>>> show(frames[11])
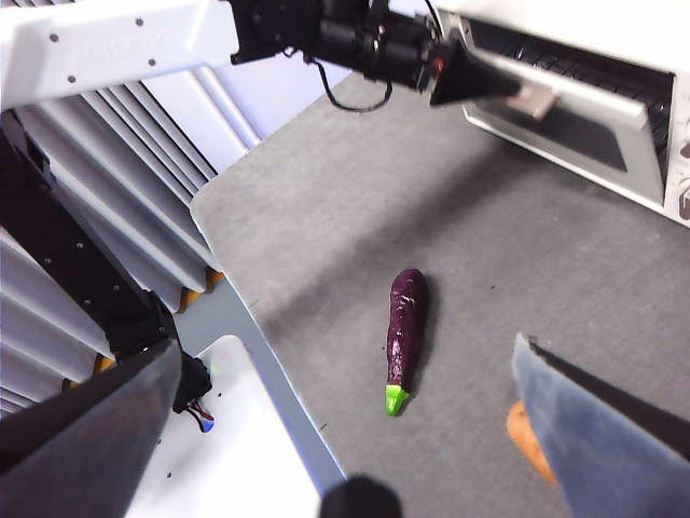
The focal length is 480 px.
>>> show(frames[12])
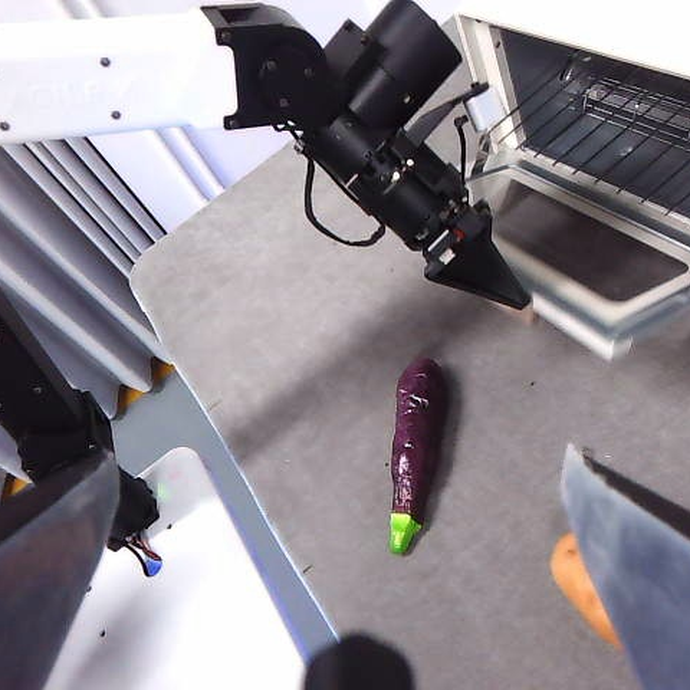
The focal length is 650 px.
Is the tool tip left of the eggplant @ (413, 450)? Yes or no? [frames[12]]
yes
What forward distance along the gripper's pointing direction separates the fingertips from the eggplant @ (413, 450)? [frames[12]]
roughly 35.5 centimetres
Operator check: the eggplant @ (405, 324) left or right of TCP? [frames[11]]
right
